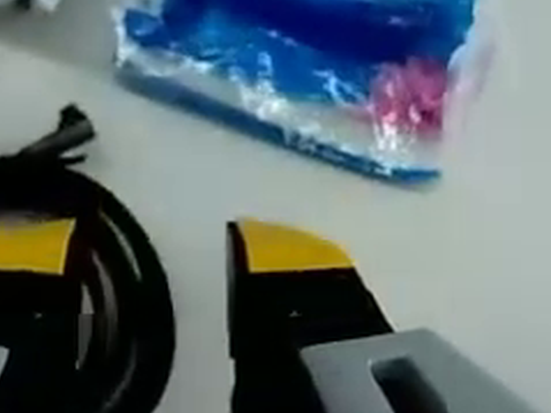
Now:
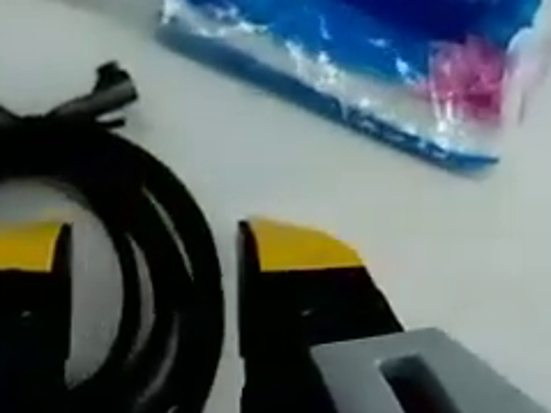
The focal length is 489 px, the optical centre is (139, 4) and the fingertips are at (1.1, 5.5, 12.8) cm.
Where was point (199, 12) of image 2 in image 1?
[150, 55]
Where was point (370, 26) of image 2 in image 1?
[311, 56]
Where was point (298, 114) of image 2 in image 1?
[245, 142]
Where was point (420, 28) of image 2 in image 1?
[359, 54]
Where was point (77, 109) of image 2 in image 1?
[43, 147]
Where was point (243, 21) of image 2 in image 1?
[191, 60]
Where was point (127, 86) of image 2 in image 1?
[85, 125]
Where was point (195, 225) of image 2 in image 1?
[146, 253]
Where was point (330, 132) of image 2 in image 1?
[275, 157]
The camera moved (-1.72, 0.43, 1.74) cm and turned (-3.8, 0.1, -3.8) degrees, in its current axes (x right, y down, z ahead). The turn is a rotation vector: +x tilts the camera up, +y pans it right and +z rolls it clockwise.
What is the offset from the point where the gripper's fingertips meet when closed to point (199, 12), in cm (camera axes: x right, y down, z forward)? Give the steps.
Same point in image 1: (150, 55)
Lens distortion: small
With the camera's turn undone = (150, 55) rotated by (3.8, -0.1, 3.8) degrees = (147, 23)
Shift in x = 147 - 199 = -52 px
Pixels from centre = 147 - 139 = 8 px
Depth = (focal length × move right - pixels from centre × move ahead) / shift = (489 × (-1.72) - 8 × 1.74) / (-52) = (-841.08 - 13.92) / (-52) = -855 / (-52) = 16.4 cm
Right of the camera = (x - centre x) × depth / focal length = (199 - 139) × 16.4 / 489 = 2.0 cm
Down from the camera = (y - centre y) × depth / focal length = (12 - 4) × 16.4 / 489 = 0.3 cm
Offset = (right, down, depth) - fingertips = (2.0, 0.3, 16.4) - (1.1, 5.5, 12.8) = (0.9, -5.2, 3.6) cm
Is that point where the fingertips would close? no
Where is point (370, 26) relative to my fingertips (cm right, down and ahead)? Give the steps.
Same point in image 1: (311, 56)
Lens distortion: too large to triangulate
Estimated depth ≈ 15.0 cm
Right of the camera ≈ 7.7 cm
Down from the camera ≈ 0.7 cm
Offset = (right, down, depth) - fingertips = (7.7, 0.7, 15.0) - (1.1, 5.5, 12.8) = (6.6, -4.8, 2.2) cm
Is that point where the fingertips would close? no
